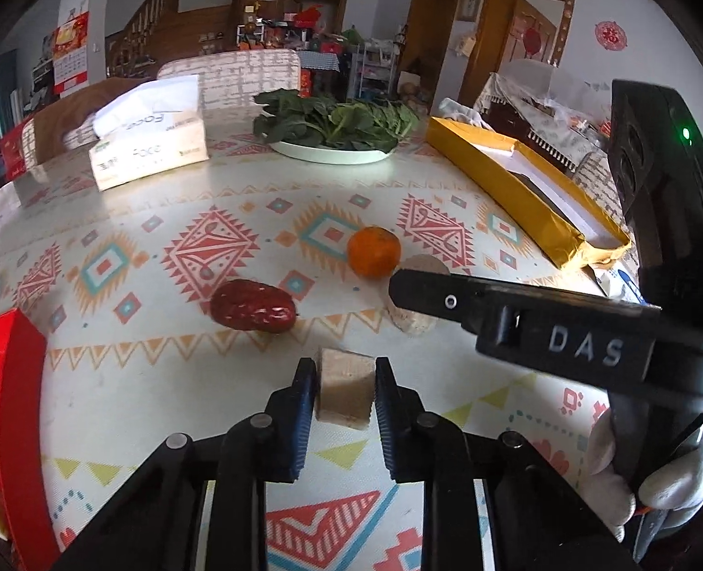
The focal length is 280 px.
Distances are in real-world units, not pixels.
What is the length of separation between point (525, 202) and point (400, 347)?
0.747 ft

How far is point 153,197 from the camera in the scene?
0.700 ft

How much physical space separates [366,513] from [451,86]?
311.7 centimetres

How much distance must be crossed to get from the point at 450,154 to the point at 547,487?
1.328 ft

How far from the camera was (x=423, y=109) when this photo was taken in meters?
2.675

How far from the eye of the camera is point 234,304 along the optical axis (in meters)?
0.126

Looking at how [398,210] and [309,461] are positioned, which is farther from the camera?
[398,210]

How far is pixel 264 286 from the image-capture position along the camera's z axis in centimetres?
13.7

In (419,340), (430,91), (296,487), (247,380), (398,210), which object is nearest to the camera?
(296,487)

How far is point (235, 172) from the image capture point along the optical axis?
0.254 metres

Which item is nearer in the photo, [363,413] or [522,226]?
[363,413]

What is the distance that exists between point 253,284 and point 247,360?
0.125 feet

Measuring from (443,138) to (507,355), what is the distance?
394 millimetres

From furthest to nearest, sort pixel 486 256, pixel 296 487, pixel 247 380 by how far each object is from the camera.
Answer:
pixel 486 256
pixel 247 380
pixel 296 487

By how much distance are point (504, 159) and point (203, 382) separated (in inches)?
22.15

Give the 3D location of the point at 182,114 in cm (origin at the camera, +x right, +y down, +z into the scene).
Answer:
(-18.4, -19.0, 22.8)

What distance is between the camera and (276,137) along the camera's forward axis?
264mm

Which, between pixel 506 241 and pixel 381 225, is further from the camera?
pixel 506 241

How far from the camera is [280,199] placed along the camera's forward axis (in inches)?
9.04

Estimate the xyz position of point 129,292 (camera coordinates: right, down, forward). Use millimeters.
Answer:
(-144, 4, 143)

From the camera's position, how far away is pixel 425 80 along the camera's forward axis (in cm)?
268.7

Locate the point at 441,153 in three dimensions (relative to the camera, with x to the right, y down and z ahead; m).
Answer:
(0.136, -0.199, 0.379)

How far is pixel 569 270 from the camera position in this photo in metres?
0.234
